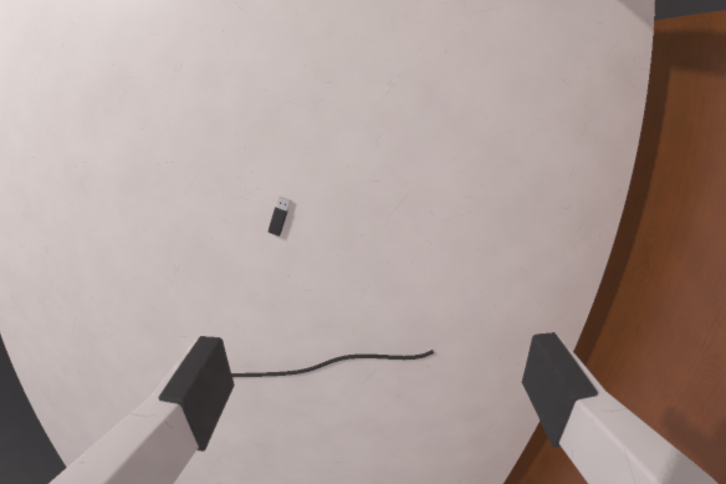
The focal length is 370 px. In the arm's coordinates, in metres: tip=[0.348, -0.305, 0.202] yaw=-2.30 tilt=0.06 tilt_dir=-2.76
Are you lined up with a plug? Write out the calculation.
Plug: pixel (279, 217)
Spot straight below the gripper: (361, 179)
Error right in the picture ≈ -0.088 m
Error up in the picture ≈ -0.036 m
Picture right, in the arm's axes = (cos(yaw), sin(yaw)) = (cos(-2.30), sin(-2.30)) = (-0.666, -0.746)
Picture up, in the arm's axes = (-sin(yaw), cos(yaw)) = (0.746, -0.666)
Move = error right · picture right + error up · picture up = -0.088 · (-0.666, -0.746) + (-0.036) · (0.746, -0.666) = (0.032, 0.090) m
Target = tip + move = (0.348, -0.305) + (0.032, 0.090) = (0.380, -0.215) m
Distance to move = √(0.032² + 0.090²) = 0.096 m
Lined up (within 0.02 m)? 0.096 ≥ 0.02, so no
